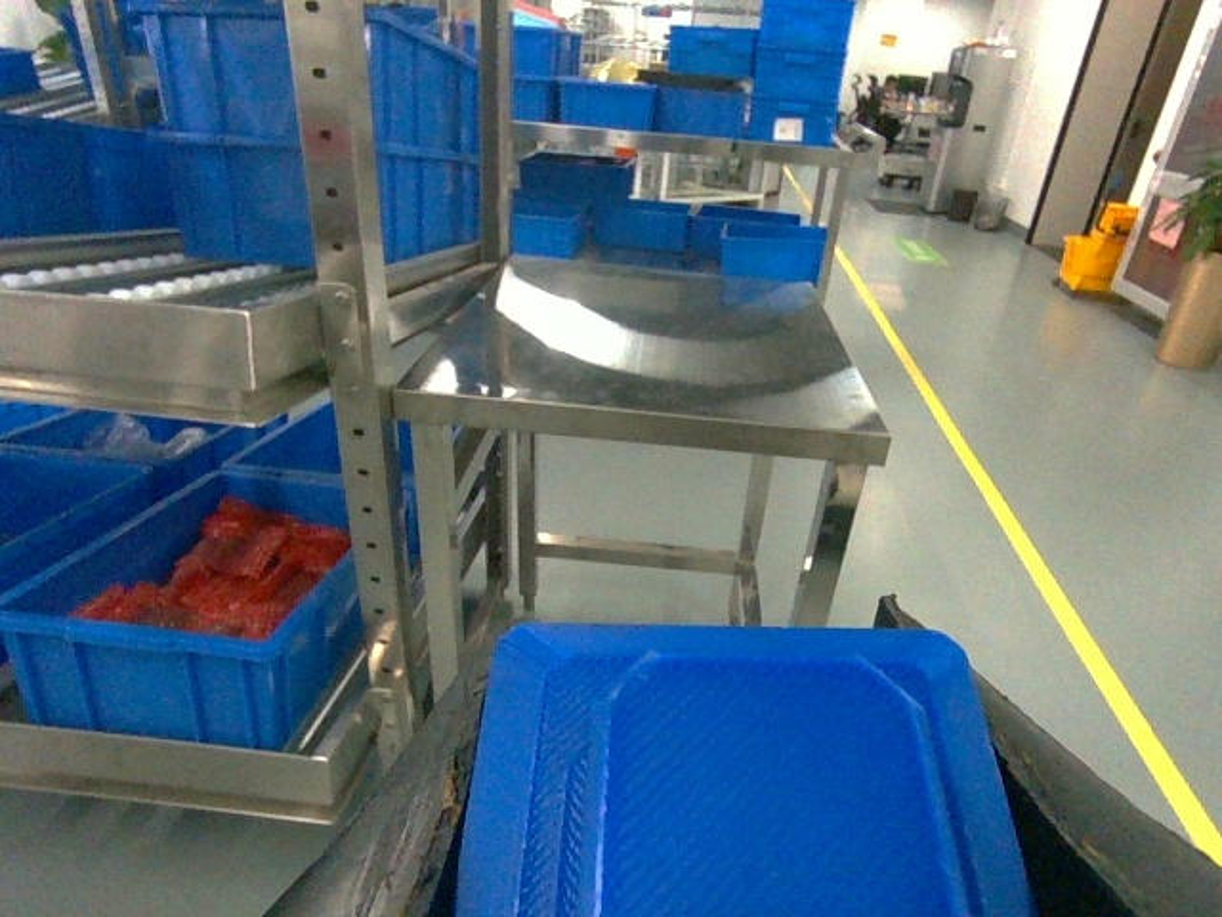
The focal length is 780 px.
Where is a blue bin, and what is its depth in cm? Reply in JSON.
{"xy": [669, 768], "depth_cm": 6.7}
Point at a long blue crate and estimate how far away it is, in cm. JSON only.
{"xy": [104, 677], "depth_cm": 90.5}
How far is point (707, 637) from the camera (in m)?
0.07
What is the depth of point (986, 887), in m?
0.07
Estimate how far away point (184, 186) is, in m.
1.08
